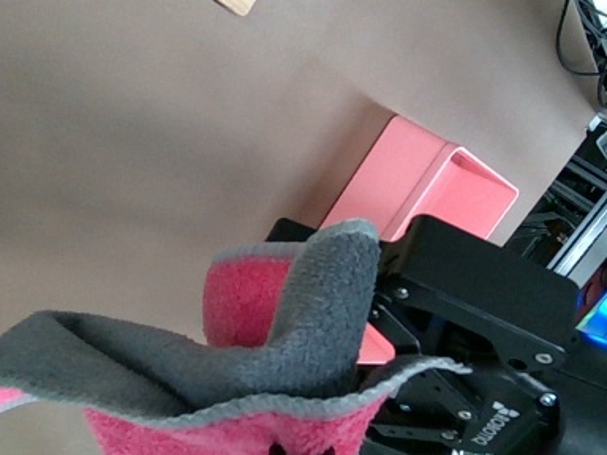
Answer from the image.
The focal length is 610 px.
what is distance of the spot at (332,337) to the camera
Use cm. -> Roughly 16.0 cm
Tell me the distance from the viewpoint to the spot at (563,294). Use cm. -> Roughly 21.8 cm
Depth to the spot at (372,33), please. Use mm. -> Roughly 669 mm
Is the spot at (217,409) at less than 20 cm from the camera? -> Yep
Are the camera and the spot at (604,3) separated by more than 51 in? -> Nope
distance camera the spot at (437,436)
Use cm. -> Roughly 24.1 cm
